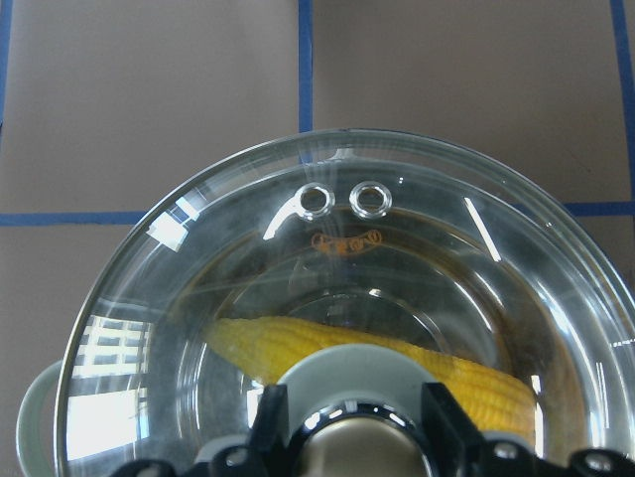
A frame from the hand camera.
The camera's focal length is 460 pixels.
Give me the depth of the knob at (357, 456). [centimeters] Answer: The depth is 13.0 cm.
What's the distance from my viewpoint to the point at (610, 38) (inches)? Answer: Approximately 13.6 in.
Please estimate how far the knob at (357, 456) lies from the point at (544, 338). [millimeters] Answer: approx 138 mm
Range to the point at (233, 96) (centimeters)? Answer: The point at (233, 96) sits about 35.3 cm away.
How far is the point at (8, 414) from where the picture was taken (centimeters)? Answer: Approximately 33.1 cm.
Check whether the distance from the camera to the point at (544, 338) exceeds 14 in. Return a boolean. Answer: false
